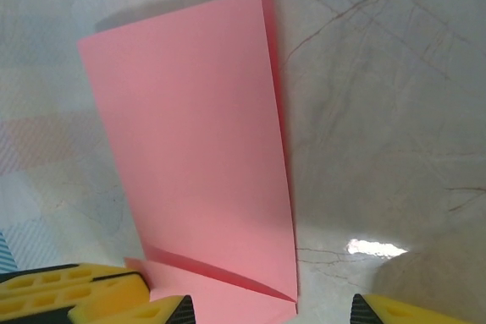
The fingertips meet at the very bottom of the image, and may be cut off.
Query: what in-plane offset gets the end effector aligned with the paper @ (181, 79) in the wrist cam view
Measure in centimetres. Positive means right and up.
Result: (-3.2, 5.4)
Query: Distance the end effector must still advance to draw even with the paper @ (181, 79) in centimetres?
Result: 5.4
